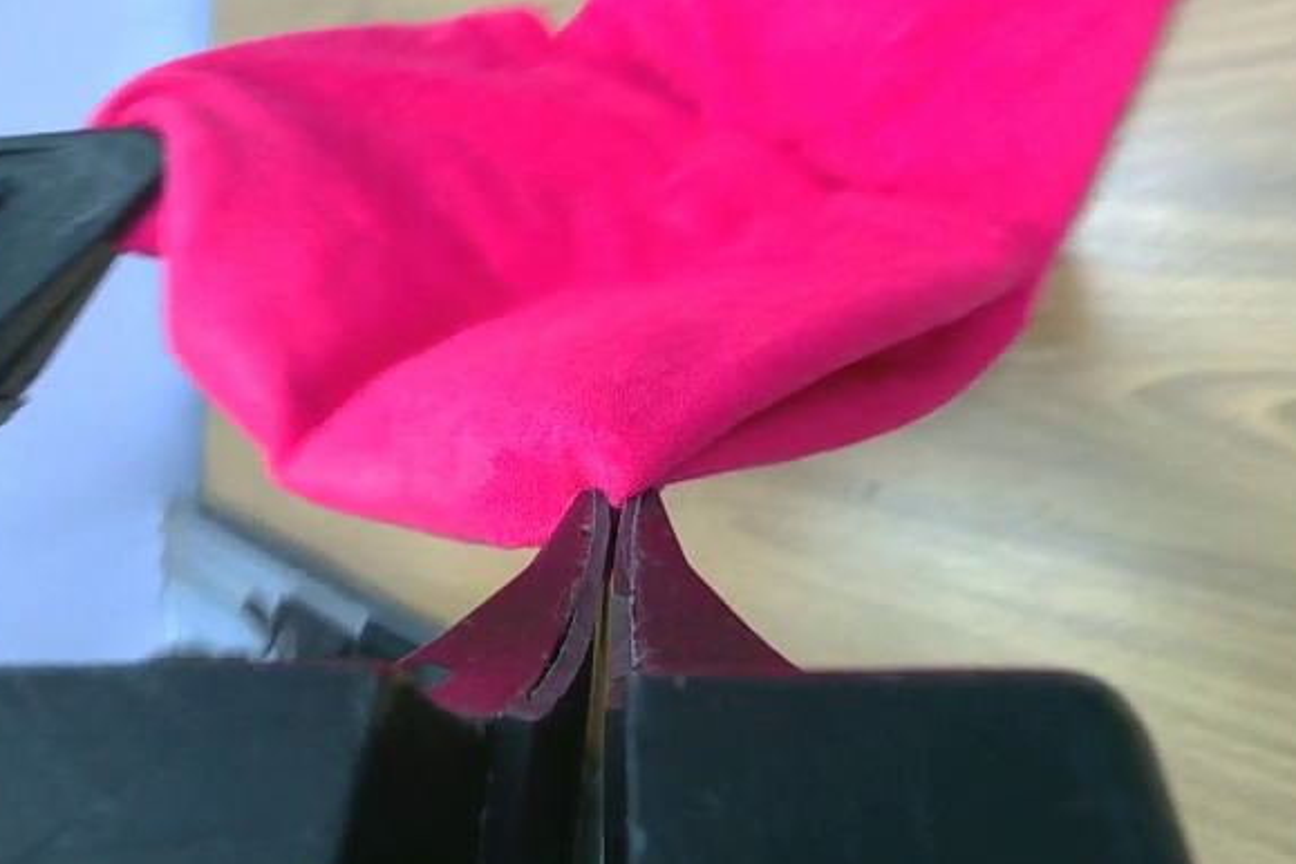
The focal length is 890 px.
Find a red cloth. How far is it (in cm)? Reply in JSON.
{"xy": [390, 256], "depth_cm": 22.5}
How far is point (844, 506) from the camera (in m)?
0.324
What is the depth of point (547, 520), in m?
0.151
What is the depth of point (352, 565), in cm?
54.2
